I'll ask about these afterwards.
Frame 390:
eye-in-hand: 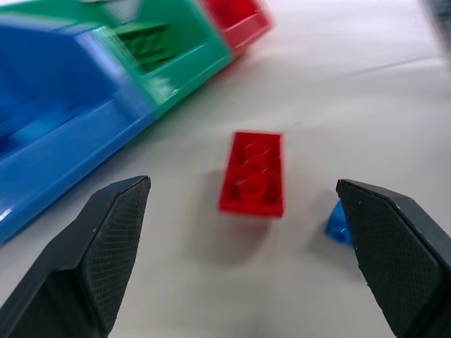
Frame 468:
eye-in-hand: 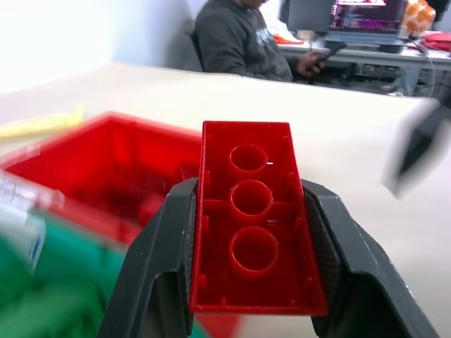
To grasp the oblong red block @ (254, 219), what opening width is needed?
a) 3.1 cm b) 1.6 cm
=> a
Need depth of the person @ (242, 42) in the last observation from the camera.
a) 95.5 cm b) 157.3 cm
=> a
